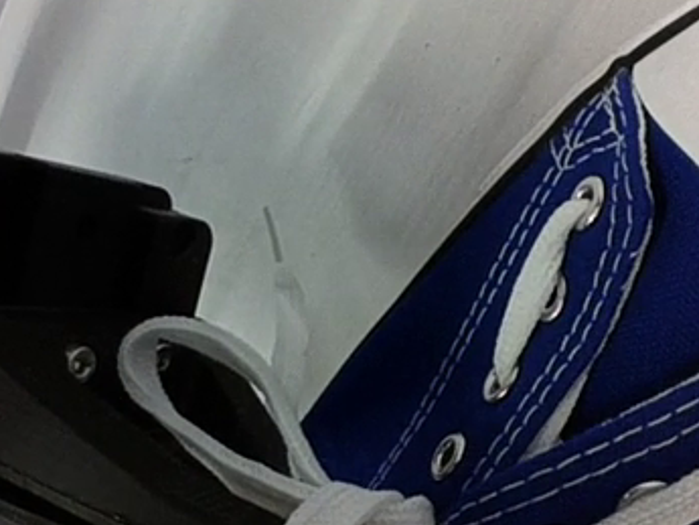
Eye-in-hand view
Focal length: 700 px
1. The blue shoe near 695,363 — depth (cm)? Leave out the unit.
9.3
2. Compute the depth of the spot at pixel 274,189 in camera coordinates. Answer in cm. Leave out the unit.
22.9
3. Relative to the camera, is the spot at pixel 333,329 nearer than the spot at pixel 152,477?
no
4. For this image, determine the depth of the spot at pixel 116,153. Answer in cm. Leave out the unit.
31.4
5. The spot at pixel 371,9 and the spot at pixel 513,361: which is further from the camera?
spot at pixel 371,9
6. camera to the spot at pixel 442,211 distance pls
Answer in cm. Leave out the unit.
18.1
7. What distance is there between the spot at pixel 513,361 and the blue shoe near 695,363 (cm)? Leave out the unit.
3.3
8. If you stretched a string from the spot at pixel 116,153 straight to the spot at pixel 442,211, how long would it be (cm)? Leave out the unit.
19.3
